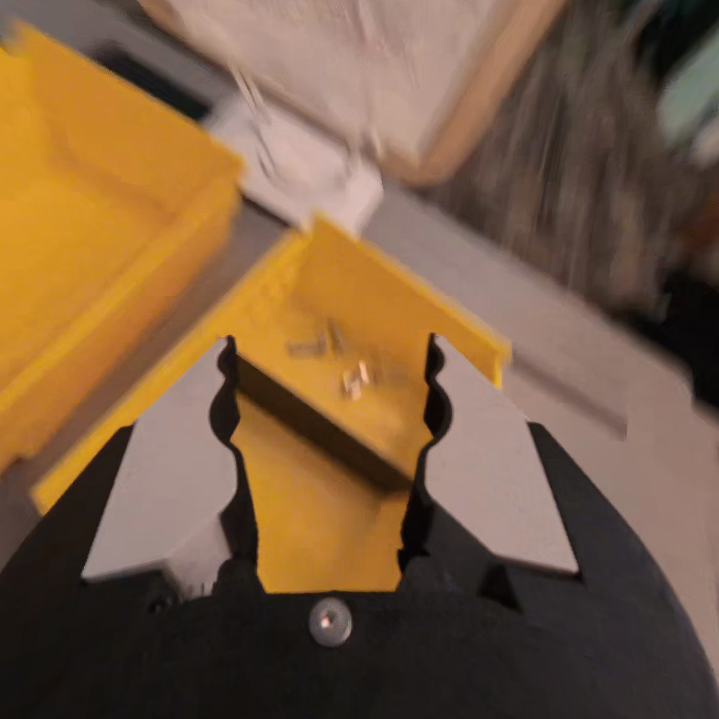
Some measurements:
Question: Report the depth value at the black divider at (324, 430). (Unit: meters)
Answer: 0.302

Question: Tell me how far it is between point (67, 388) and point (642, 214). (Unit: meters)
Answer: 3.182

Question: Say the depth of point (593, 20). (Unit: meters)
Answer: 4.033

